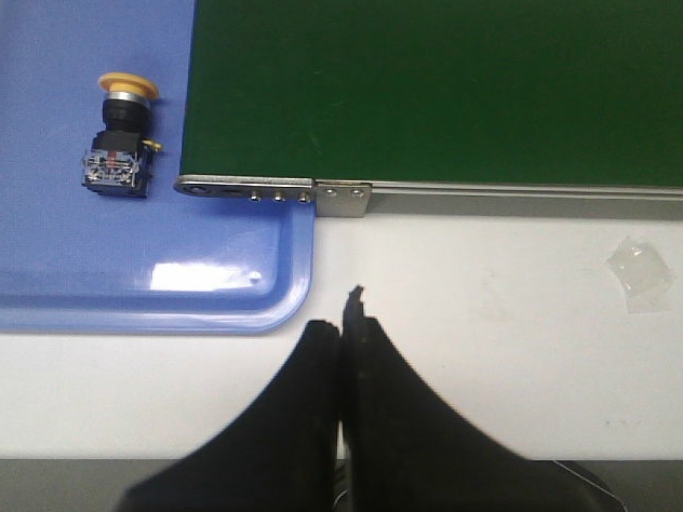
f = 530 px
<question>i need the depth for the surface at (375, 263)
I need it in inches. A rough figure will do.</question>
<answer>14 inches</answer>
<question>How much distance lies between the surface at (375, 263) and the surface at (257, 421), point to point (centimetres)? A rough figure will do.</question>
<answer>29 centimetres</answer>
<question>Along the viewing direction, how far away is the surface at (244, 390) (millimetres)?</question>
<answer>338 millimetres</answer>
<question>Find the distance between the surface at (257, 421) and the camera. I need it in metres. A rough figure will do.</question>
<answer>0.08 metres</answer>
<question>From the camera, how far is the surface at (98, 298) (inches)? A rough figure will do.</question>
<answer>13 inches</answer>
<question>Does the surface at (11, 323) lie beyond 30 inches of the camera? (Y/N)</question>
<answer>N</answer>
